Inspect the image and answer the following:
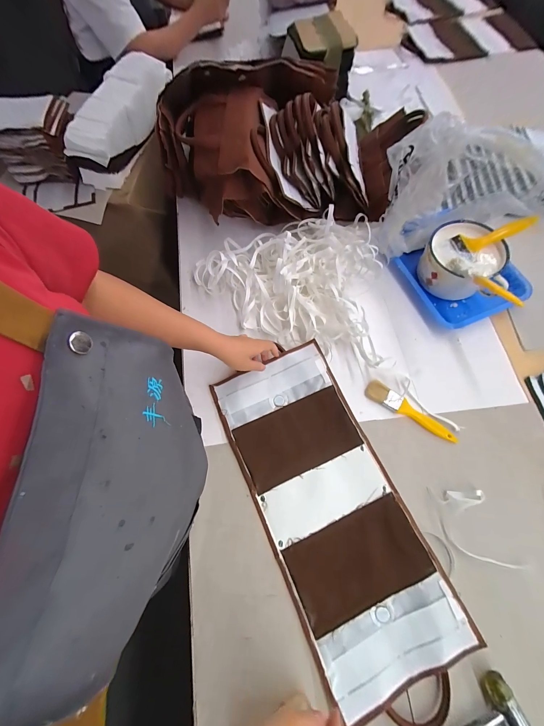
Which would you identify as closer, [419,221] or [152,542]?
[152,542]

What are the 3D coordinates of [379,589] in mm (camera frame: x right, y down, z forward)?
(166, 351, 437)

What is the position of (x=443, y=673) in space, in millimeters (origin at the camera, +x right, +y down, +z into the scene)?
(242, 438, 399)

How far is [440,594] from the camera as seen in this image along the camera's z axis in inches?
16.72

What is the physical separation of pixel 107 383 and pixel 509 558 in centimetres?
63.0

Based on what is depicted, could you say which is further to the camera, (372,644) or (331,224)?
(331,224)

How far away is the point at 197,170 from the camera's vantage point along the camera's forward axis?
2.026 feet

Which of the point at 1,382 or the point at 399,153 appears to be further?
the point at 399,153

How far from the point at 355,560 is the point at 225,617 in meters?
0.22

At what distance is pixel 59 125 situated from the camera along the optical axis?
757mm

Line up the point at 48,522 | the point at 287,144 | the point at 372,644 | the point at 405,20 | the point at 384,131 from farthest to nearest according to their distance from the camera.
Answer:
the point at 405,20 > the point at 384,131 > the point at 287,144 > the point at 372,644 > the point at 48,522

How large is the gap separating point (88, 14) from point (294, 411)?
158.4cm

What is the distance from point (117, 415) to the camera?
0.638ft

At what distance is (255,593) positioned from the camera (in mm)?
448

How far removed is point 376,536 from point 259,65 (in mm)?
915

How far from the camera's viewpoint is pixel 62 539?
0.498ft

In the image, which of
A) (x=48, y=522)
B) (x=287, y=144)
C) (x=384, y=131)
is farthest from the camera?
(x=384, y=131)

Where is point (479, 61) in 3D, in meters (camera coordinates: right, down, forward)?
(0.654, -0.948, 0.889)

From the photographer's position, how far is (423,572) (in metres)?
0.44

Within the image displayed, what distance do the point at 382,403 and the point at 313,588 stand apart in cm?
32.9

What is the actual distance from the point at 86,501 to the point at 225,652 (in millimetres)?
433

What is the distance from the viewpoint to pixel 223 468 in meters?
0.51

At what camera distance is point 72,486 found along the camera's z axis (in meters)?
0.16
